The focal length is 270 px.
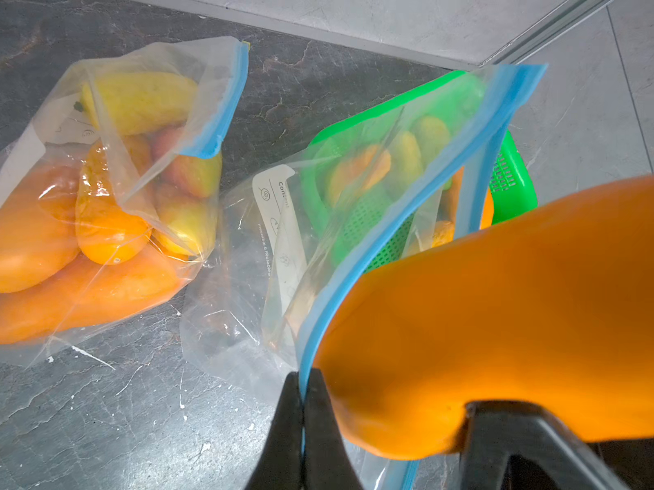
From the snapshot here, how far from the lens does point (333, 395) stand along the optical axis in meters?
0.10

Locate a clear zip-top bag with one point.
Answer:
[294, 255]

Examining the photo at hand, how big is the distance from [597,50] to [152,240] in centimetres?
77.4

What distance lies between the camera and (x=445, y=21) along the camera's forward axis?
50.0 cm

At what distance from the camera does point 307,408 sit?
7.7 cm

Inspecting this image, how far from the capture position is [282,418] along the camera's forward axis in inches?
2.87

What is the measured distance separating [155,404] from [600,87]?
837 millimetres

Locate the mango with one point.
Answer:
(528, 304)

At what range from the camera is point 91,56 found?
0.29 metres

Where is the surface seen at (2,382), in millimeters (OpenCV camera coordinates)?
(-302, 120, 235)

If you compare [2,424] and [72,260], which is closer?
[72,260]

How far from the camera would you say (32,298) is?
19.3 centimetres

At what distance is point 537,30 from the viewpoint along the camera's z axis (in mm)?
565

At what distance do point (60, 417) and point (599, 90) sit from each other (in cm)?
90.3

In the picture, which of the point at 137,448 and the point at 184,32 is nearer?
the point at 137,448

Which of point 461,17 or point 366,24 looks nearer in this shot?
point 366,24

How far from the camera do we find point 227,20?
37.2 centimetres

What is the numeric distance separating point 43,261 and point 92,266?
29mm

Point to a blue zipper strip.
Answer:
(401, 220)

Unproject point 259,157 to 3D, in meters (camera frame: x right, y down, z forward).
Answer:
(-0.094, -0.114, 0.369)
